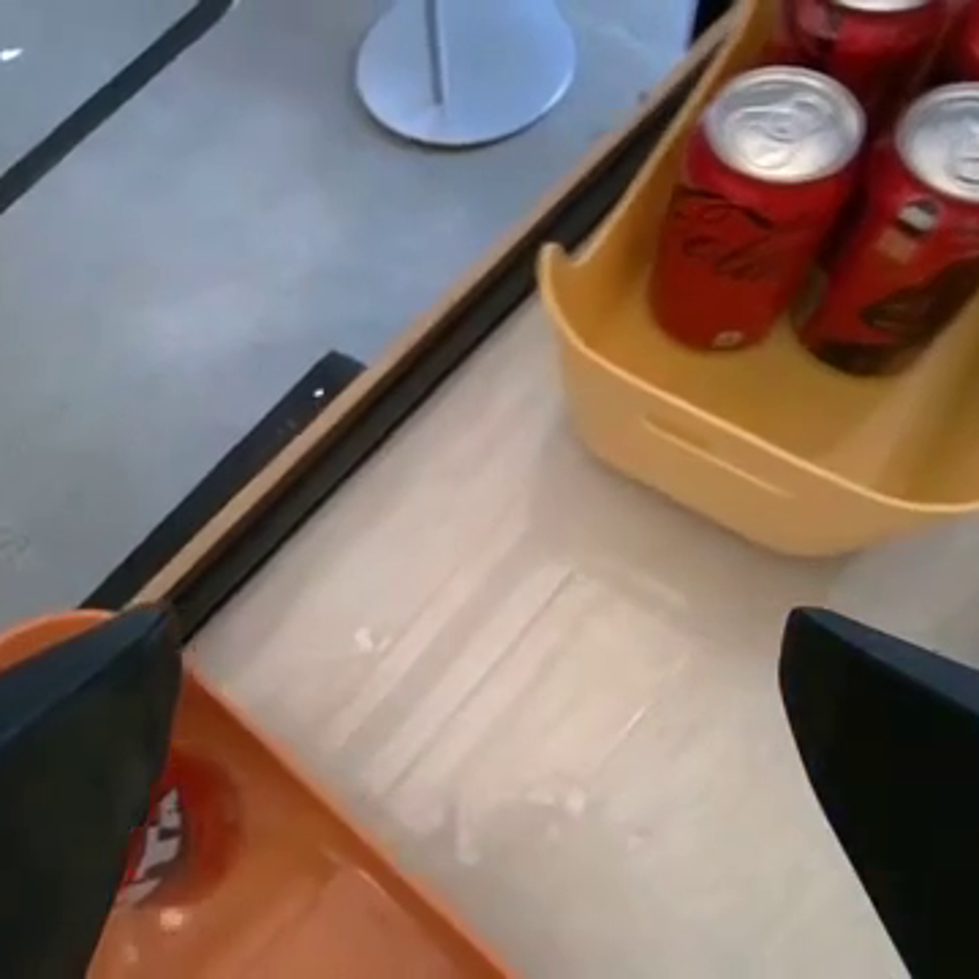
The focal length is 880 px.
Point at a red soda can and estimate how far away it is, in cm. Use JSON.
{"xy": [762, 189], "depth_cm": 32.8}
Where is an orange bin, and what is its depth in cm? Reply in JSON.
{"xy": [757, 444], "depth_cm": 29.3}
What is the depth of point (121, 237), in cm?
160.5
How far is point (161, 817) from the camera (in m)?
0.293
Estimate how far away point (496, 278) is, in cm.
46.2
